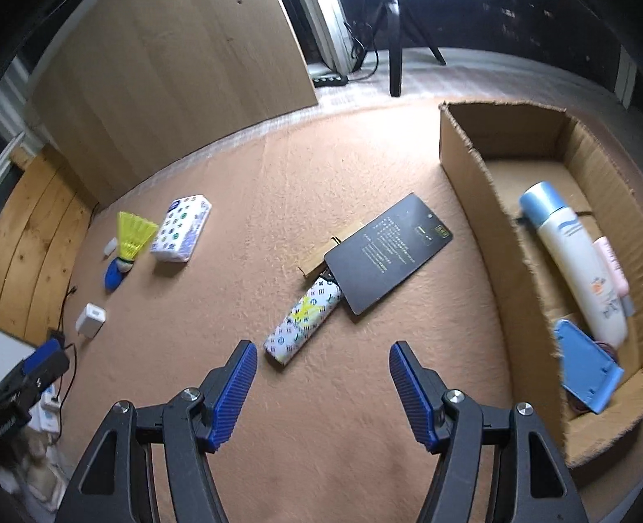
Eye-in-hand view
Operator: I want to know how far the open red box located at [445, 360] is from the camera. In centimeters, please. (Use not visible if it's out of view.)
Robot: not visible
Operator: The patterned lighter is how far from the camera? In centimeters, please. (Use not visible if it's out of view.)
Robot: Roughly 17.4 centimetres.
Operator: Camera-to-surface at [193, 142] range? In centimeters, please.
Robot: Its depth is about 37.4 centimetres.
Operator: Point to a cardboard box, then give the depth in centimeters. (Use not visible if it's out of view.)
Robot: [481, 191], 14.3 centimetres
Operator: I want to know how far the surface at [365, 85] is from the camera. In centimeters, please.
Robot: About 33.9 centimetres.
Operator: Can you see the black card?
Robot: yes
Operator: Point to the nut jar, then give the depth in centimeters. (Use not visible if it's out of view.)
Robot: not visible
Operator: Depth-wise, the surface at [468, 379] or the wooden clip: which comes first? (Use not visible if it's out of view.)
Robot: It looks like the surface at [468, 379] is nearer.
